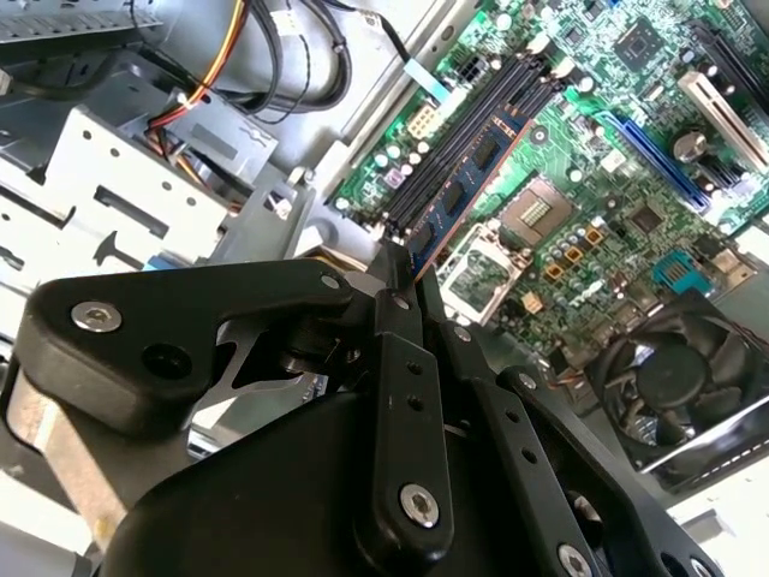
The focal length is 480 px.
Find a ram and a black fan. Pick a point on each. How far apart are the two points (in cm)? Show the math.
Ram: pixel (471, 174), depth ≈ 14.0 cm
Black fan: pixel (679, 374), depth ≈ 28.6 cm
Offset in the image plane ≈ 17.6 cm
Depth offset = 28.6 − 14.0 = 14.6 cm
Distance = √(offset in the image plane² + depth offset²) = √(17.6² + 14.6²) = 22.9 cm
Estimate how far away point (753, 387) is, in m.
0.24
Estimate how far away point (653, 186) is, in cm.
32.6
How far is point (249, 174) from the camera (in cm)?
28.0
